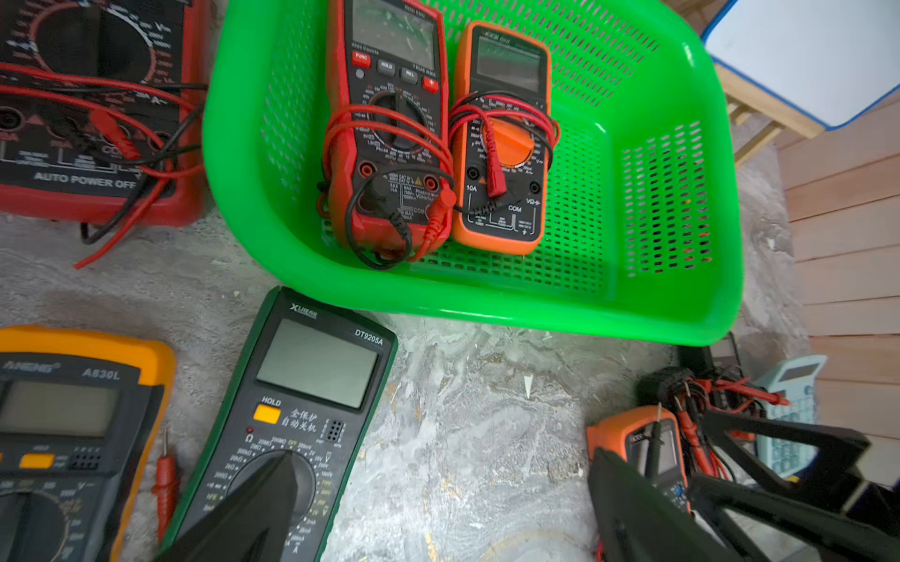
TCP advance needed to reach the dark green multimeter located at 302,388:
3.0 inches
gripper-frame offset to the red multimeter located at 390,146:
left: 1.2 inches, up: 2.9 inches, forward: 5.5 inches
Euclidean distance to the orange multimeter located at 502,146 from fingertips:
8.3 inches
side offset from the jaws to the dark green multimeter located at 302,388:
left: 3.2 inches
